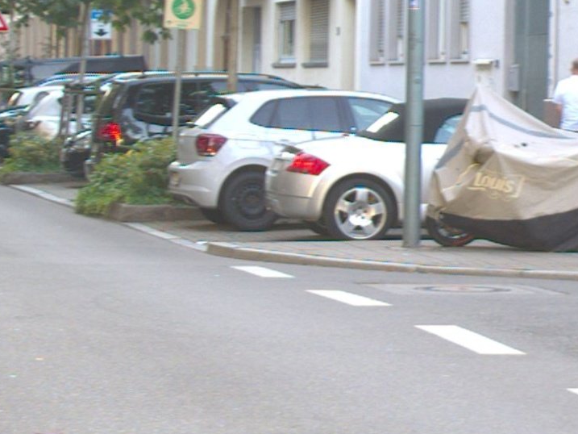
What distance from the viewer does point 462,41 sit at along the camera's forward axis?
4417 cm

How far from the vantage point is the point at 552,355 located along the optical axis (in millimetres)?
14748

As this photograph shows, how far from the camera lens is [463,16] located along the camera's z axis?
44.2 metres

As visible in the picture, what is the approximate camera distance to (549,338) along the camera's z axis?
15741 mm

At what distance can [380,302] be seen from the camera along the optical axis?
706 inches

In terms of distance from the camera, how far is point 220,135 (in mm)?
28115

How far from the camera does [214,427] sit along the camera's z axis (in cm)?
1166

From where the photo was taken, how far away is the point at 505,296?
19220mm
